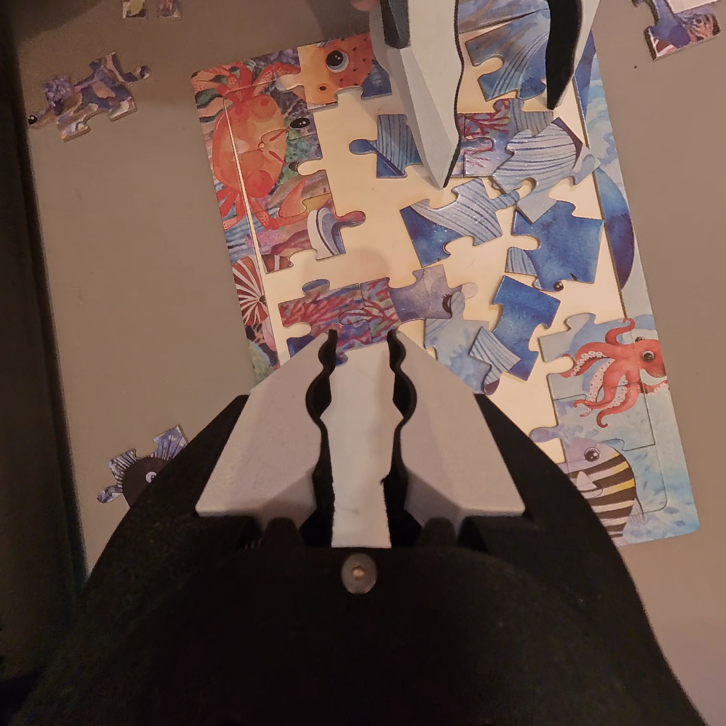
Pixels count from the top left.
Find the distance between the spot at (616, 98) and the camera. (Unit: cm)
about 16.2 cm

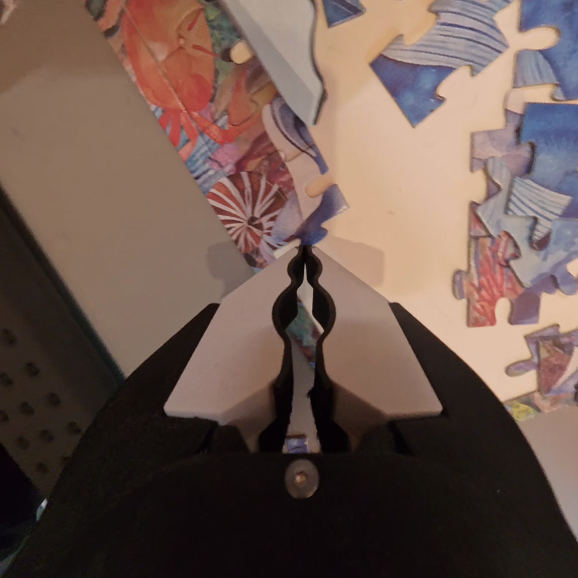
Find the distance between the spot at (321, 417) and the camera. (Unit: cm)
about 18.5 cm

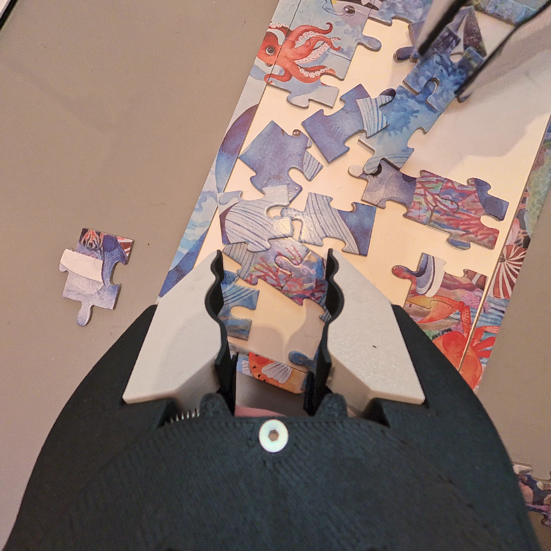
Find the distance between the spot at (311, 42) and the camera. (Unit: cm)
about 16.0 cm

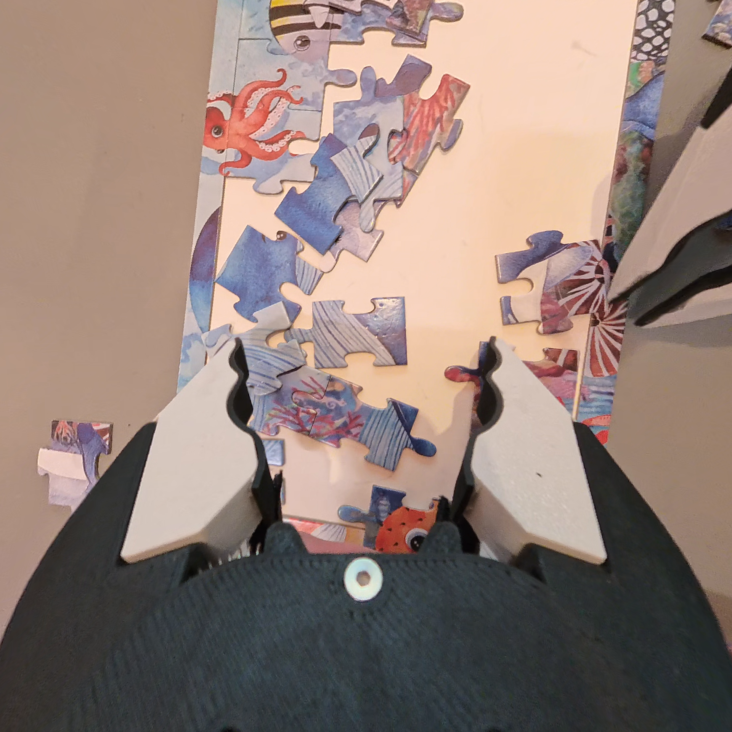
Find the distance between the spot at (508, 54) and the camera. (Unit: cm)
about 14.7 cm

